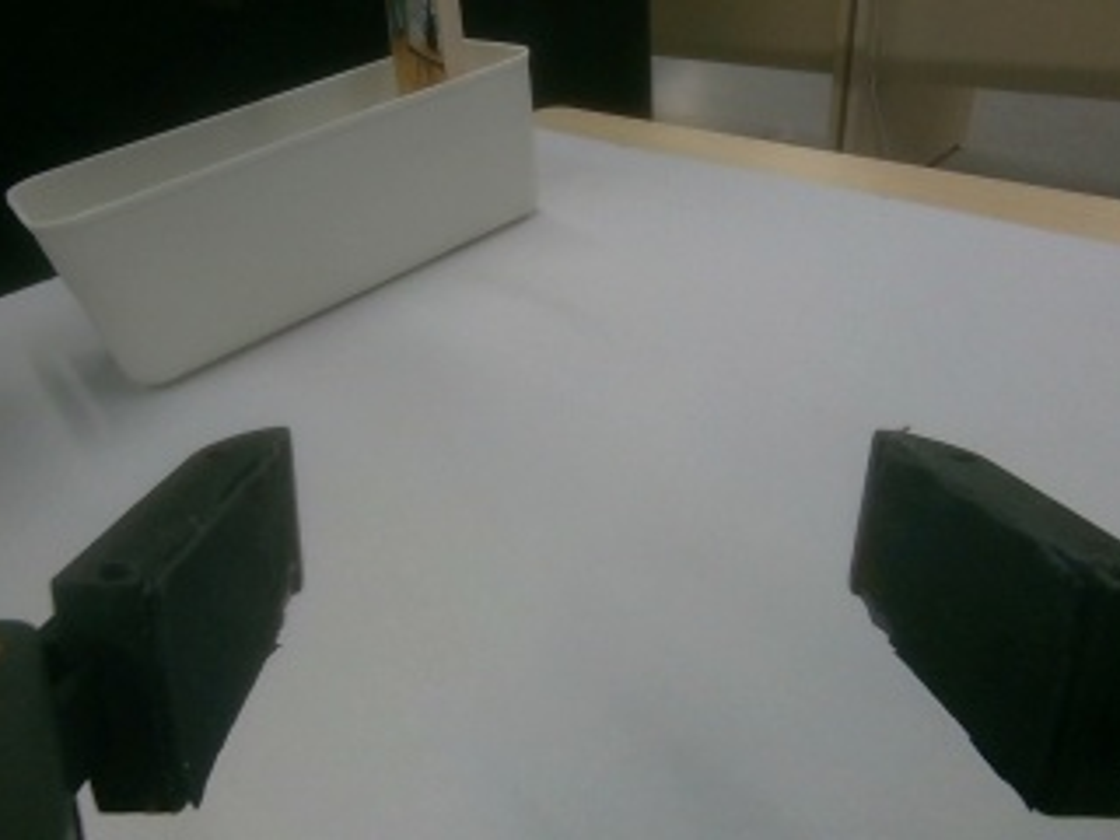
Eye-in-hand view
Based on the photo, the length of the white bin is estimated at 25.4 centimeters.
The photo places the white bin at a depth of 36.5 centimeters.
